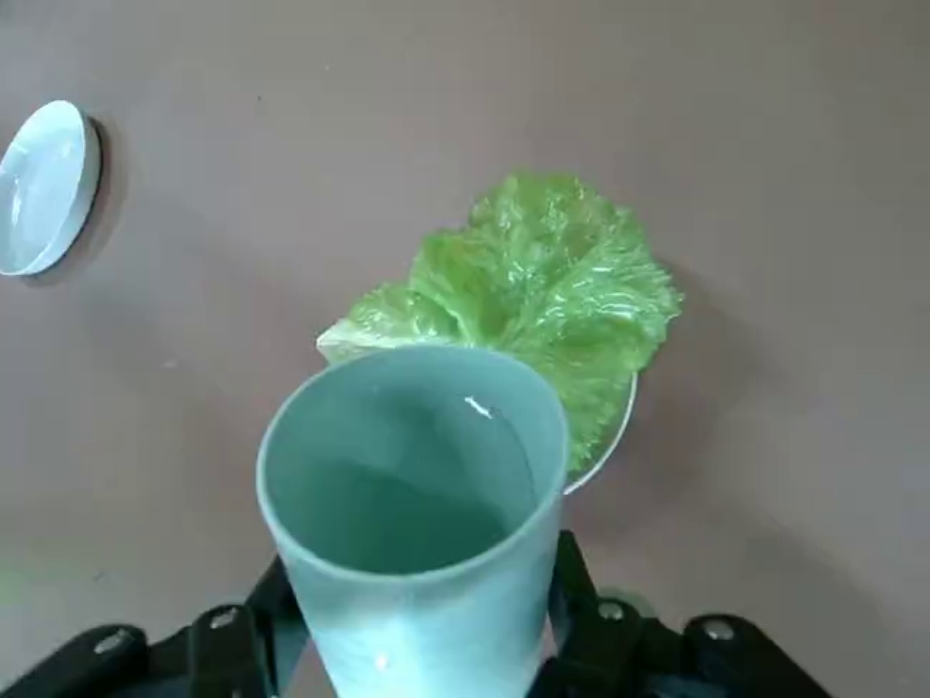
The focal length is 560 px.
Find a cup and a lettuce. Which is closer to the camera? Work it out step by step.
Cup: at (413, 538), depth ≈ 16.3 cm
Lettuce: at (538, 313), depth ≈ 24.1 cm
Compare the depths: 16.3 < 24.1
Closer to the camera: cup
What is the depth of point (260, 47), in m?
0.453
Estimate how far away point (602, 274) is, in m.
0.218
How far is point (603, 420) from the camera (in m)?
0.219
